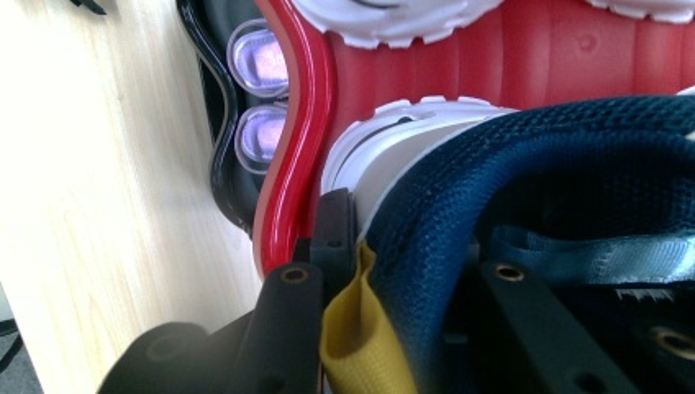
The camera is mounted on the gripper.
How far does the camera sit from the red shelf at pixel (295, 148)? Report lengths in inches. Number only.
6.2

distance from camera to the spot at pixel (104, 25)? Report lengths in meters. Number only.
0.367

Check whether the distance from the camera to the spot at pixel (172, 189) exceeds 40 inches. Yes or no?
No

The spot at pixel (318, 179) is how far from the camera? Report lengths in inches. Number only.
6.4

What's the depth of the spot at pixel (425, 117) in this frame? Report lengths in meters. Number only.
0.141

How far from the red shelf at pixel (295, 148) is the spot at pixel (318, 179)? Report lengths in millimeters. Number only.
17

